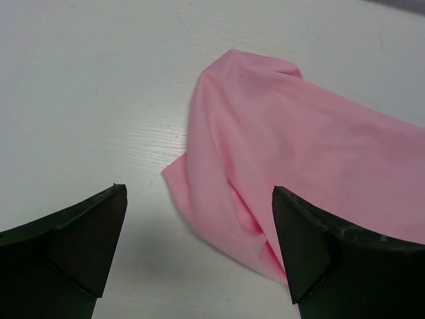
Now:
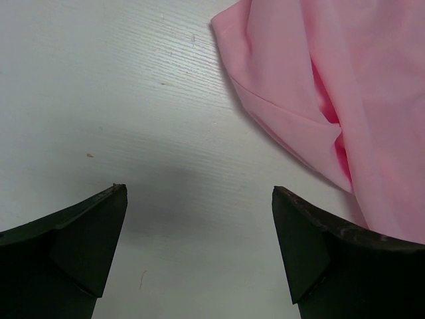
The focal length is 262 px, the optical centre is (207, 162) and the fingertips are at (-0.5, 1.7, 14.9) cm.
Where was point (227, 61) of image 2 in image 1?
[175, 200]
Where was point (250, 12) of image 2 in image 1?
[187, 163]
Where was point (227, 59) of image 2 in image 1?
[175, 198]
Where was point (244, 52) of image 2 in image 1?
[186, 192]
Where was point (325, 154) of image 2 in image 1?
[256, 259]
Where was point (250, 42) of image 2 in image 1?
[189, 183]
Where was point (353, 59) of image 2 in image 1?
[267, 183]
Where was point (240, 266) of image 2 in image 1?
out of view
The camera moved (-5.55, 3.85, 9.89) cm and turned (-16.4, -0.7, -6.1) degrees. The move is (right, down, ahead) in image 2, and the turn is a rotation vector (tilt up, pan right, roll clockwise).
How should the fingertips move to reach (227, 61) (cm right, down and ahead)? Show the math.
Same point in image 1: (175, 200)
Lens distortion: small
Without the rotation = (175, 200) rotated by (16.4, 0.7, 6.1) degrees = (178, 121)
Shift in y = 121 - 61 = 60 px
Pixels from centre = 121 - 162 = -41 px
Depth = (focal length * move down - pixels from centre * move ahead) / shift = (262 * 3.85 - (-41) * 9.89) / 60 = (1008.7 - (-405.49)) / 60 = 1414.19 / 60 = 23.6 cm
Right of the camera = (x - centre x) * depth / focal length = (227 - 207) * 23.6 / 262 = 1.8 cm
Down from the camera = (y - centre y) * depth / focal length = (61 - 162) * 23.6 / 262 = -9.1 cm
From the fingertips = (right, down, depth) - fingertips = (1.8, -9.1, 23.6) - (-0.5, 1.7, 14.9) = (2.3, -10.8, 8.7) cm
Would the fingertips close on that exact spot? no
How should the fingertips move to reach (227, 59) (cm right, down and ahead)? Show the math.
Same point in image 1: (175, 198)
Lens distortion: small
Without the rotation = (175, 198) rotated by (16.4, 0.7, 6.1) degrees = (179, 119)
Shift in y = 119 - 59 = 60 px
Pixels from centre = 119 - 162 = -43 px
Depth = (focal length * move down - pixels from centre * move ahead) / shift = (262 * 3.85 - (-43) * 9.89) / 60 = (1008.7 - (-425.27)) / 60 = 1433.97 / 60 = 23.9 cm
Right of the camera = (x - centre x) * depth / focal length = (227 - 207) * 23.9 / 262 = 1.8 cm
Down from the camera = (y - centre y) * depth / focal length = (59 - 162) * 23.9 / 262 = -9.4 cm
From the fingertips = (right, down, depth) - fingertips = (1.8, -9.4, 23.9) - (-0.5, 1.7, 14.9) = (2.3, -11.1, 9.0) cm
Would the fingertips close on that exact spot? no
